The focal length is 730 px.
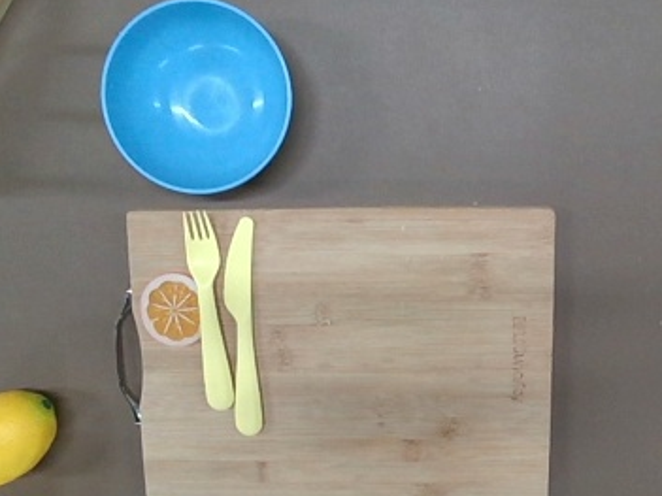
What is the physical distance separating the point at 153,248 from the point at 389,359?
7.91 inches

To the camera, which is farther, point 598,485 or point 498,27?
point 598,485

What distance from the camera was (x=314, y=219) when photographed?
1.833 ft

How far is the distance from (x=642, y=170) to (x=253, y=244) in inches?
11.84

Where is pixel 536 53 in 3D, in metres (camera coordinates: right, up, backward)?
(0.153, 0.145, -0.535)

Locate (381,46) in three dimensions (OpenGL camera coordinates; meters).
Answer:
(0.039, 0.151, -0.548)

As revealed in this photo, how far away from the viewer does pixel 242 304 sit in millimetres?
570

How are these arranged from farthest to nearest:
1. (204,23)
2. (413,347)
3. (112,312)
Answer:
(112,312) → (413,347) → (204,23)

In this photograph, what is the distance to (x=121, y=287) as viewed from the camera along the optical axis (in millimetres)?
596

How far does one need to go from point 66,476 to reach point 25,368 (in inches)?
3.80

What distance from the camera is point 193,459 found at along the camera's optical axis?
1.957 feet

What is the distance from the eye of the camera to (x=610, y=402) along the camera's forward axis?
0.562 metres

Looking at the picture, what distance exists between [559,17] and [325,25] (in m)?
0.174

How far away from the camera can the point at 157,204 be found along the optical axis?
584mm

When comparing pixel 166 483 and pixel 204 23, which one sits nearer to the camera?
pixel 204 23

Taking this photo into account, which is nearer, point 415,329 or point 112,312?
point 415,329

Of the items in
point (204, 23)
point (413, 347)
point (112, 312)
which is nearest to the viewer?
point (204, 23)

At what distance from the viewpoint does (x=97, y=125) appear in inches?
22.90

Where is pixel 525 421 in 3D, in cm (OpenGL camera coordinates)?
(15.2, -13.6, -55.8)

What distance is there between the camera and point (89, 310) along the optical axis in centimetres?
60.2

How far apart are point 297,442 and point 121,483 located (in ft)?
0.513

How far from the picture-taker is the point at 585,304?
1.819 ft

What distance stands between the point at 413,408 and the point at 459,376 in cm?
4.4
